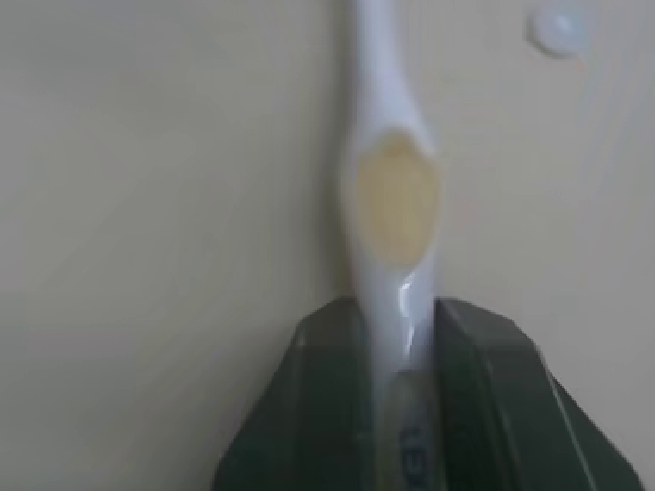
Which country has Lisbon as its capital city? Lisbon is the capital of Portugal.
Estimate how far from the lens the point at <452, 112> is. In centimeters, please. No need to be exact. 10
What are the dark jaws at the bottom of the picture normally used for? They are used for gripping and holding objects.
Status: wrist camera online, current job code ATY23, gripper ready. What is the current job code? ATY23
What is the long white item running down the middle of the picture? It looks like a toothbrush.
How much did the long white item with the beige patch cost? Can't tell from the photo.
